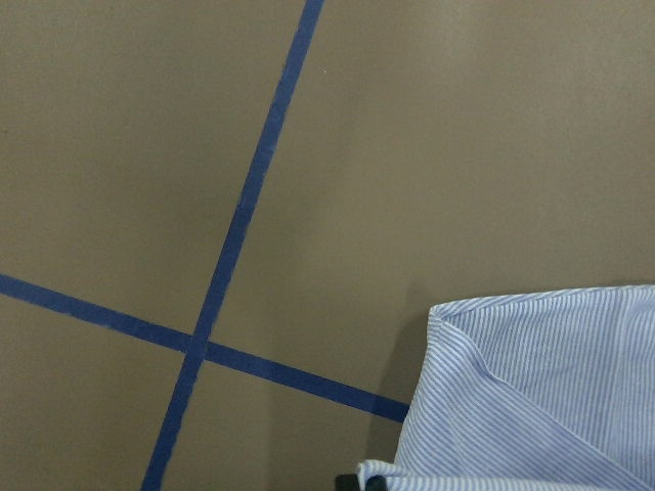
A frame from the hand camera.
point (405, 161) distance from viewpoint (millimetres): 267
point (259, 191) to point (561, 35) dist (millimetres): 199
viewer distance to point (53, 330) (millimetres): 252
depth of point (279, 282) (millimetres): 258
depth reading for point (268, 164) (millimetres): 265
point (561, 35) observed depth (millimetres): 278
point (228, 336) z-depth (millimetres): 254
